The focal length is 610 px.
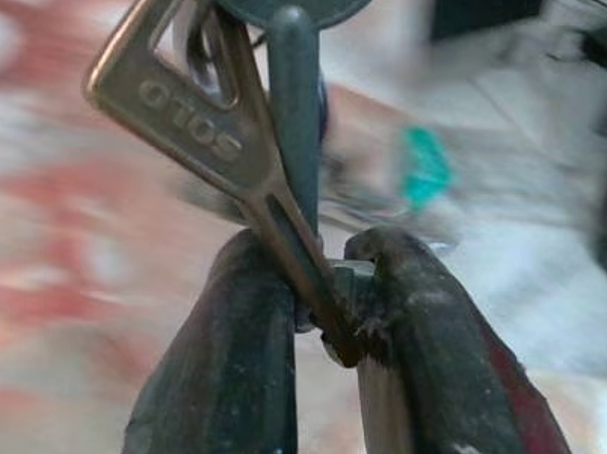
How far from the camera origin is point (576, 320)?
942mm

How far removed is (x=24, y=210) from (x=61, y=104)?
0.05 m

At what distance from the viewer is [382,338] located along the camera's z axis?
72mm

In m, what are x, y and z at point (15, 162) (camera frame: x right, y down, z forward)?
(-0.114, -0.026, 0.234)

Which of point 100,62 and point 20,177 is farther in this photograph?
point 20,177

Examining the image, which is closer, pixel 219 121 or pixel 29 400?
pixel 219 121

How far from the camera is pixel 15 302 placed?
0.941ft

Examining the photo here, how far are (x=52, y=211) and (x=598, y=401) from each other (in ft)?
2.80

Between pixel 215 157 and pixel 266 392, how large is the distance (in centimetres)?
3.2

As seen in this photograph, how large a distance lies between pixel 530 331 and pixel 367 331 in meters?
0.92

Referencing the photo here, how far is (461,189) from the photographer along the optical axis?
105.4cm

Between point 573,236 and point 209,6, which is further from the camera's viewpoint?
point 573,236

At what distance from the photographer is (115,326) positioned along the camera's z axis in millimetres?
334

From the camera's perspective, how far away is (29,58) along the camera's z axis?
0.682 feet

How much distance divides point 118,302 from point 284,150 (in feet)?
0.86

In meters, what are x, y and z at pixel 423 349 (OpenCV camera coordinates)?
(0.013, 0.013, 0.066)

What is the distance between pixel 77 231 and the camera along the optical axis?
273mm

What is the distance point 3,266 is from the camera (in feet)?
0.88

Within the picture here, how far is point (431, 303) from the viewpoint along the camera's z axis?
0.07 meters

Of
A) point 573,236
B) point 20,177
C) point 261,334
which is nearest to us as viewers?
point 261,334

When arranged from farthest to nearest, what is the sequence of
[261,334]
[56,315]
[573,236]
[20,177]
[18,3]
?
1. [573,236]
2. [56,315]
3. [20,177]
4. [18,3]
5. [261,334]

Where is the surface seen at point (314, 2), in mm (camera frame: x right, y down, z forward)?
(1, -31, 83)
